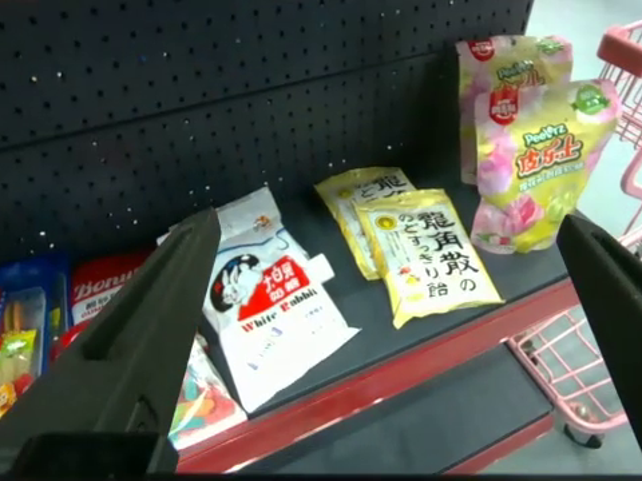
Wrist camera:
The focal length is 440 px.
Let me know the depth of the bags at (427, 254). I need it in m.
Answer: about 0.519 m
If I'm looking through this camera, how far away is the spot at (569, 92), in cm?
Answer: about 46.2 cm
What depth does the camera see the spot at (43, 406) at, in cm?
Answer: about 7.3 cm
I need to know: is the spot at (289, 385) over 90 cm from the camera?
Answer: no
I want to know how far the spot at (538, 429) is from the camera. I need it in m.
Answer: about 0.804 m
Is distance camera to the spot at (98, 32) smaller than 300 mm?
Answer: no
